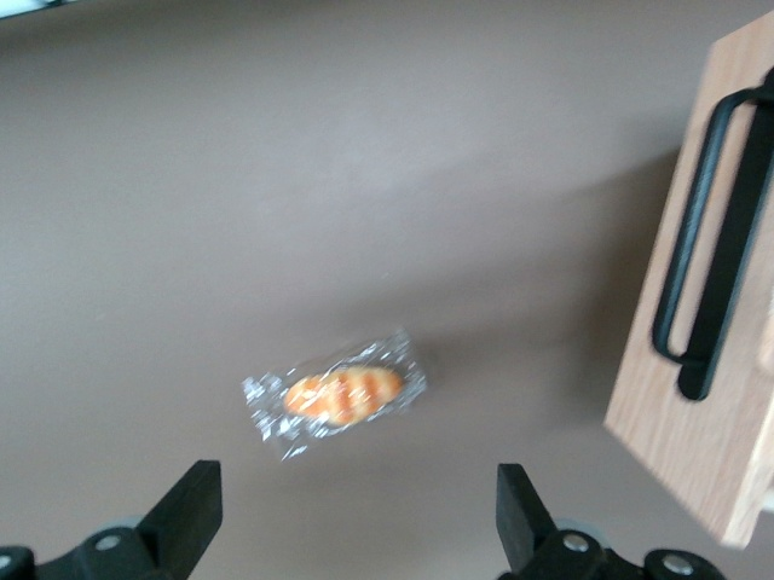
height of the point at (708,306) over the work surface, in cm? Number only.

23.2

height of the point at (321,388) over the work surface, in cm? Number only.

2.4

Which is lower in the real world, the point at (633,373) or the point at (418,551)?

point at (418,551)

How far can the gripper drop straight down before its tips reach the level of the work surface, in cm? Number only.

37.3

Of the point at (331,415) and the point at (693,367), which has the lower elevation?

point at (331,415)

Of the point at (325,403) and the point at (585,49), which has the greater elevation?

point at (325,403)

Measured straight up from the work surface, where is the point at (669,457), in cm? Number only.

21.8

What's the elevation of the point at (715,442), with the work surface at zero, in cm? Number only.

24.9

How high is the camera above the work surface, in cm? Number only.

52.7

